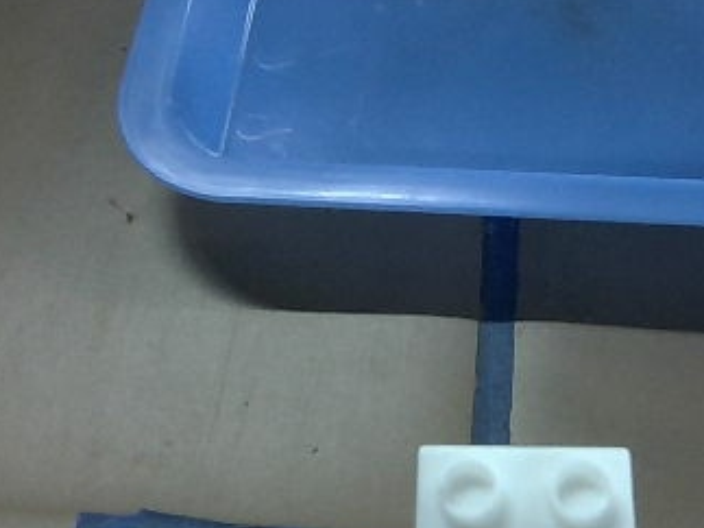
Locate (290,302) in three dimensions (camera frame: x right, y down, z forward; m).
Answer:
(-0.017, 0.011, 0.286)

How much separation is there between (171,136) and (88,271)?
0.05 metres

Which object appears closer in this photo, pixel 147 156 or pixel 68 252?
pixel 147 156

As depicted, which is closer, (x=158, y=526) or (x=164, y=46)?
(x=158, y=526)

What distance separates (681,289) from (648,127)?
0.188 feet

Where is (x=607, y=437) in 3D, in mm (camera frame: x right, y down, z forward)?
(66, 45, 256)

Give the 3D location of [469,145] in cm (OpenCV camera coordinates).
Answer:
(3.6, -3.6, 30.9)

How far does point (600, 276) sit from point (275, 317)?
9.2 centimetres

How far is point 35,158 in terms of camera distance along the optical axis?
323 millimetres

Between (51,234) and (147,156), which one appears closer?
(147,156)

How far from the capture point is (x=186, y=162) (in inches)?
10.84

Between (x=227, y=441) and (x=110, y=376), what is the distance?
39 millimetres

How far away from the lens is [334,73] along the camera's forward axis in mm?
329

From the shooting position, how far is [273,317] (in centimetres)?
28.5

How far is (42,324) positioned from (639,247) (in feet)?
0.56

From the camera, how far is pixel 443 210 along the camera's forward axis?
25.9 centimetres

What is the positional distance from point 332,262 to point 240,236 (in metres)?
0.03

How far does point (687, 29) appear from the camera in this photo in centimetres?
32.4

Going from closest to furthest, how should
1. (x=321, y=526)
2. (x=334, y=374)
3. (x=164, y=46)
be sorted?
(x=321, y=526) → (x=334, y=374) → (x=164, y=46)

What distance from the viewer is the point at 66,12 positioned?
1.164 feet

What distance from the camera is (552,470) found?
14.7 centimetres

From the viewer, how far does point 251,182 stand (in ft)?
0.88

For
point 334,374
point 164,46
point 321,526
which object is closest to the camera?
point 321,526
